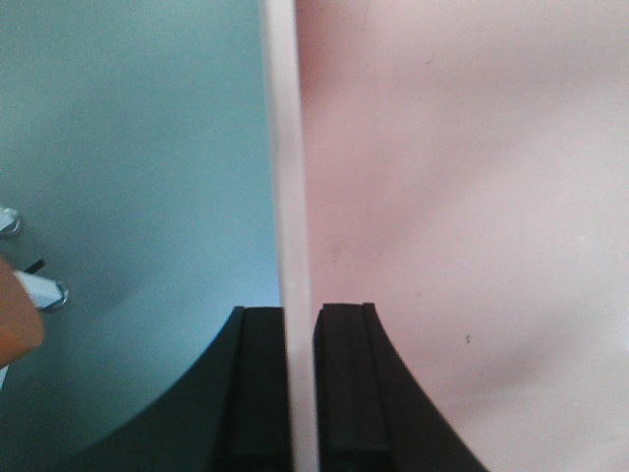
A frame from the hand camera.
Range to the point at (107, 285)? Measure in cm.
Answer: Around 102.9 cm.
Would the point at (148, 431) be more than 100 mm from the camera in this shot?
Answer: no
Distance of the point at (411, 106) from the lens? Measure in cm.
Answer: Its depth is about 25.3 cm.
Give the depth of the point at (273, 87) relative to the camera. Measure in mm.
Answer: Approximately 113 mm.
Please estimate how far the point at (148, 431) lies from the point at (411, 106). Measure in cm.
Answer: About 21.6 cm.
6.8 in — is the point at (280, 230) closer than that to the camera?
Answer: yes
